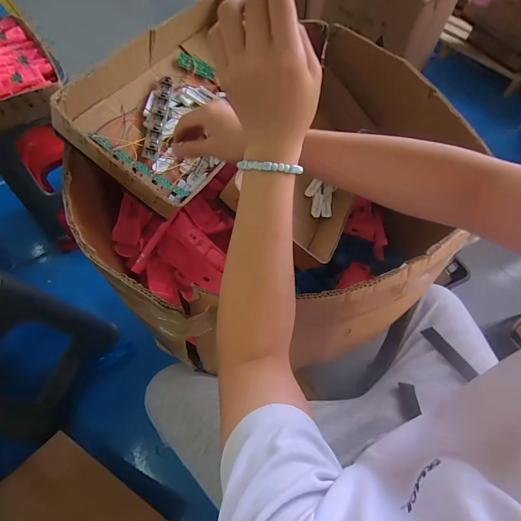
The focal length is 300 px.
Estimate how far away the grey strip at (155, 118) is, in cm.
54.7
